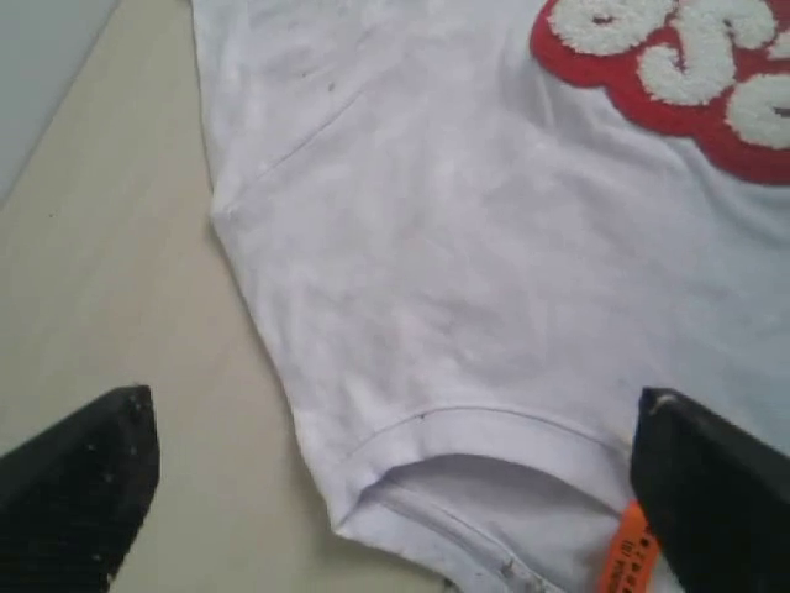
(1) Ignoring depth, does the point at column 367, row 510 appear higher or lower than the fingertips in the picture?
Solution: lower
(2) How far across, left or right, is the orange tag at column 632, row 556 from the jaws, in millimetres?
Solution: right: 74 mm
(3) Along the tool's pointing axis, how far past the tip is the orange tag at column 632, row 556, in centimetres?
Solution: 5.0 cm
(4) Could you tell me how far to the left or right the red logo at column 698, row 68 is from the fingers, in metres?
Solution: right: 0.109 m
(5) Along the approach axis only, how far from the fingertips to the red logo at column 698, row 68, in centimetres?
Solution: 13.2 cm
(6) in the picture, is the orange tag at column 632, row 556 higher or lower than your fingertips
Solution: lower
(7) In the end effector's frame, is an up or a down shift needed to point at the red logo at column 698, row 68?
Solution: up
